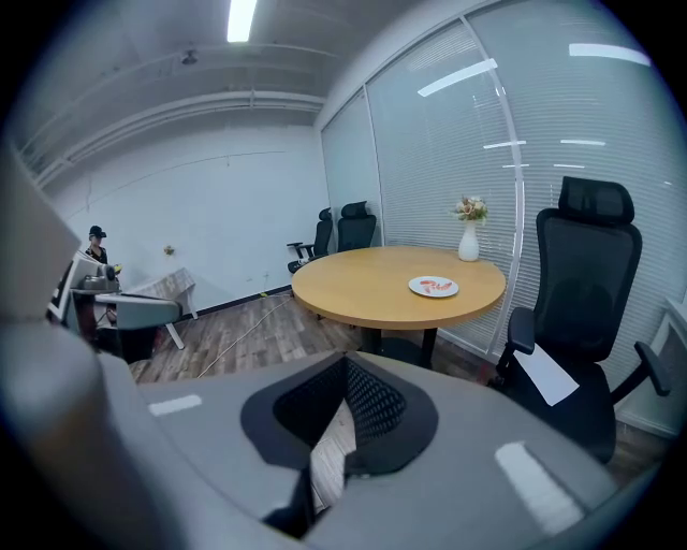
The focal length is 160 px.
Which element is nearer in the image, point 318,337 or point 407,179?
point 407,179

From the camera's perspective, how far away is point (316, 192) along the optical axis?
2.32m

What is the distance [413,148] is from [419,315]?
48.21 inches

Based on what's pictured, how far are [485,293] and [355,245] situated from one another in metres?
1.34

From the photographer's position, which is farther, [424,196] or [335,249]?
[335,249]

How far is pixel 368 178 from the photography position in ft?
4.80

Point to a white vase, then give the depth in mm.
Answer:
[468,243], 662 mm

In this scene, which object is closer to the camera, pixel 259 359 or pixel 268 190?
pixel 259 359

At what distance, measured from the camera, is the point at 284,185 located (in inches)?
83.19

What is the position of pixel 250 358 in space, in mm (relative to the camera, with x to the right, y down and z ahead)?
(-796, 726, 1166)

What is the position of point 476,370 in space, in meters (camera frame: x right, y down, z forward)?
(0.893, 0.666, 0.825)

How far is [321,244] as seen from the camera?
2225mm

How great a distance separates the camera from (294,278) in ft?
2.33

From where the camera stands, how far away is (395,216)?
52.66 inches

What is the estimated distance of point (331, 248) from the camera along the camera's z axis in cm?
242.6

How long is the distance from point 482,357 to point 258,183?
3081mm

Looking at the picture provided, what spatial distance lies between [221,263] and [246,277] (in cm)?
40.5

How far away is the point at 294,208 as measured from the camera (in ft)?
7.39
